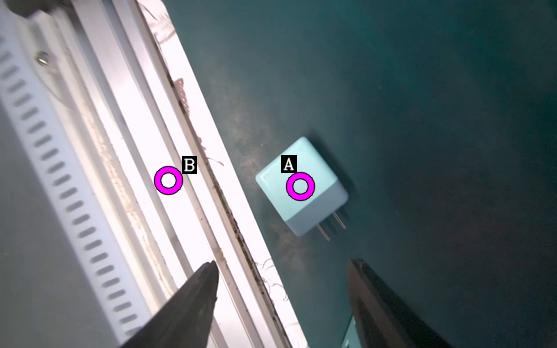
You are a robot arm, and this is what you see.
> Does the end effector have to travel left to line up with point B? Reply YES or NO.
YES
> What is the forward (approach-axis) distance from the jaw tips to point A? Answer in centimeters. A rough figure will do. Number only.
4
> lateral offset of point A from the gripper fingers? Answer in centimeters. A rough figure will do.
1 right
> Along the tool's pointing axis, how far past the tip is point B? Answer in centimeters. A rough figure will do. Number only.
7
